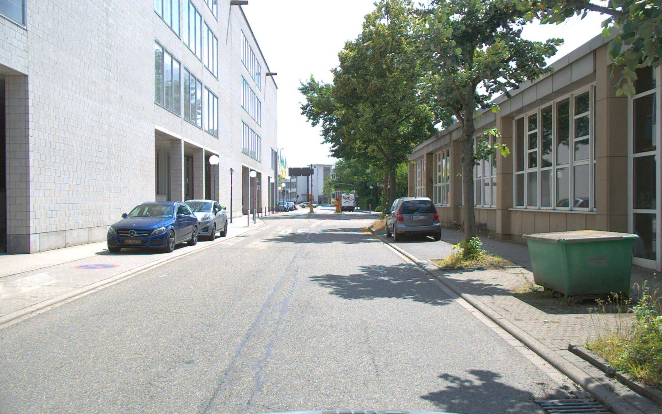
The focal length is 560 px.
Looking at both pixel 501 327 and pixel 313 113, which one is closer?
pixel 501 327

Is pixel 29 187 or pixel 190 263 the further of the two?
pixel 29 187

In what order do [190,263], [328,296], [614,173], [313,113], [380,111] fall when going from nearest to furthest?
[328,296] < [614,173] < [190,263] < [380,111] < [313,113]

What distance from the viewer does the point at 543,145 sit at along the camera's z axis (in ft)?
67.9

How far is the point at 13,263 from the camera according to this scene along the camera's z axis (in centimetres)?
1366

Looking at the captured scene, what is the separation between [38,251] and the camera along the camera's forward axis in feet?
52.1

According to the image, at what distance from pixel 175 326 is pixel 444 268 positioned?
22.3 ft

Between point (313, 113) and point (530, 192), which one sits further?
point (313, 113)

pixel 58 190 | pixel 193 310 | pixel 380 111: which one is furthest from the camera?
pixel 380 111

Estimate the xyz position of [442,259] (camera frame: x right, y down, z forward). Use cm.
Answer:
(259, 130, 1360)

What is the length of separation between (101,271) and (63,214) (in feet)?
20.2

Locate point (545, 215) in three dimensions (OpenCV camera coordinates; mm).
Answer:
(6358, 353, 16896)

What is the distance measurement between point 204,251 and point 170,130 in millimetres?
13637

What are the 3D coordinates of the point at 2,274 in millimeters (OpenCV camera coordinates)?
(-6973, 1410, 11638)

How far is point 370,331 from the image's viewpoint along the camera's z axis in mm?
6622

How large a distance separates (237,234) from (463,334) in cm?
2108

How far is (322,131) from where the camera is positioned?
65265 millimetres

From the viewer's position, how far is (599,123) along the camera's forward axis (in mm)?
12776

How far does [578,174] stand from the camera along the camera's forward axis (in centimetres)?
1524

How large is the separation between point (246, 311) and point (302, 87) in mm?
51079

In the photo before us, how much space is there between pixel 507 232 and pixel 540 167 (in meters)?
2.58

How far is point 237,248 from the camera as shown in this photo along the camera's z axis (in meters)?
18.5

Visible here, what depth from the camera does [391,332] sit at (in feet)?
21.6
